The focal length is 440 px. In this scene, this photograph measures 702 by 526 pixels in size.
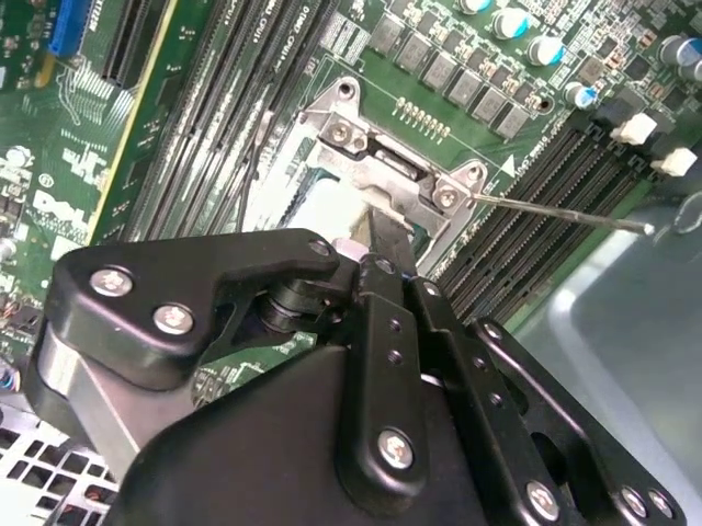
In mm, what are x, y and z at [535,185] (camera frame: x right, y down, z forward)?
(71, -29, 165)

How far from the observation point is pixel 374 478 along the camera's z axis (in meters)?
0.058

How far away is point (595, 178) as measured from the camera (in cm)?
16.2

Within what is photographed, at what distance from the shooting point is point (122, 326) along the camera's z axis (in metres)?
0.064

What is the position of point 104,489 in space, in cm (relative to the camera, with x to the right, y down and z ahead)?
(-14.2, 13.3, 24.9)

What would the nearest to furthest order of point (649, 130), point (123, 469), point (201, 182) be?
point (123, 469) → point (649, 130) → point (201, 182)

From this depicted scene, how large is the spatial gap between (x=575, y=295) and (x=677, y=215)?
0.048 m

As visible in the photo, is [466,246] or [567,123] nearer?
[567,123]

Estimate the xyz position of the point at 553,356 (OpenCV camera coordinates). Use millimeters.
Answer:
(84, 39, 177)

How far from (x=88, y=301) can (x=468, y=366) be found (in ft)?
0.236

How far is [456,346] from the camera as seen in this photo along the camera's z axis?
3.86 inches

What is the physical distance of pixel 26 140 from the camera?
0.528 ft

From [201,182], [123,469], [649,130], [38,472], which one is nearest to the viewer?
[123,469]

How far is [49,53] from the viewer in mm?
138

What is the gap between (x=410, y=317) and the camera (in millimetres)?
101

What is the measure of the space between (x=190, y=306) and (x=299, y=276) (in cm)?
3.6

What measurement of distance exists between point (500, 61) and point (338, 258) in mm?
91

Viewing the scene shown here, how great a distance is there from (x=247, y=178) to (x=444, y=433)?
121 mm

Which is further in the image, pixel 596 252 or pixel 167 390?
pixel 596 252

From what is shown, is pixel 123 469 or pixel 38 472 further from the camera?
pixel 38 472

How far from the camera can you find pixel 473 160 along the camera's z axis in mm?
162

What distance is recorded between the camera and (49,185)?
17.0 cm

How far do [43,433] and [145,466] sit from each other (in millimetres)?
265
